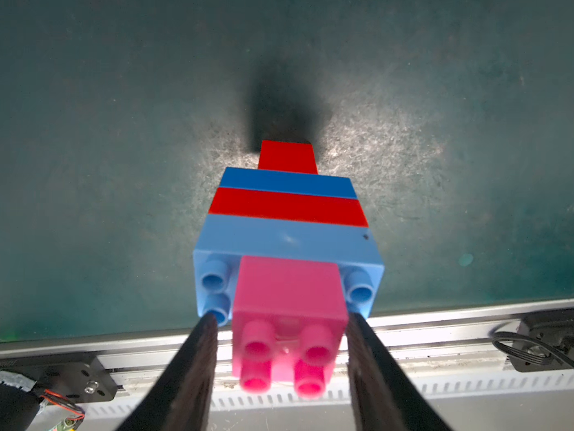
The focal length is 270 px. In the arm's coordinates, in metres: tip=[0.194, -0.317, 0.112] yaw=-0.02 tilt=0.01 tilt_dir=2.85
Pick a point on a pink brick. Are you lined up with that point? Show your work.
Pink brick: pixel (289, 293)
Where the gripper would land: (281, 336)
Gap right in the picture ~ 0.002 m
Gap up in the picture ~ 0.025 m
Picture right, in the arm's axes = (cos(yaw), sin(yaw)) = (cos(-0.02), sin(-0.02)) = (1.000, -0.020)
Picture up, in the arm's axes = (-sin(yaw), cos(yaw)) = (0.020, 1.000)
Move = gap right * picture right + gap up * picture up = 0.002 * (1.000, -0.020) + 0.025 * (0.020, 1.000) = (0.003, 0.025) m
Goal = tip + move = (0.194, -0.317) + (0.003, 0.025) = (0.197, -0.292) m
Distance to move = sqrt(0.003**2 + 0.025**2) = 0.025 m
Lined up (within 0.02 m)? 0.025 >= 0.02, so no
